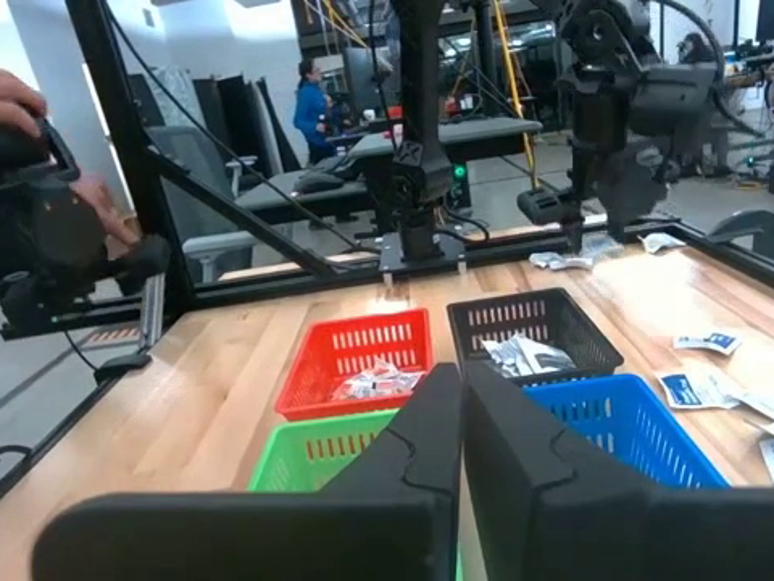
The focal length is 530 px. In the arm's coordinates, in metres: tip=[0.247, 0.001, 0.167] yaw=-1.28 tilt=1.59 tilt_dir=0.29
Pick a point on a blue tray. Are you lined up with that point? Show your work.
Blue tray: pixel (608, 409)
Spot straight below the gripper: below the picture
Error right in the picture: about 0.094 m
Error up in the picture: about 0.195 m
Picture right, in the arm's axes = (cos(yaw), sin(yaw)) = (cos(-1.28), sin(-1.28)) = (0.287, -0.958)
Picture up, in the arm's axes = (-sin(yaw), cos(yaw)) = (0.958, 0.287)
Move = error right * picture right + error up * picture up = 0.094 * (0.287, -0.958) + 0.195 * (0.958, 0.287) = (0.214, -0.034) m
New position = tip + move = (0.247, 0.001) + (0.214, -0.034) = (0.461, -0.033) m
Length of the move = sqrt(0.214^2 + (-0.034)^2) = 0.217 m
Lined up (within 0.02 m)? 0.217 >= 0.02, so no
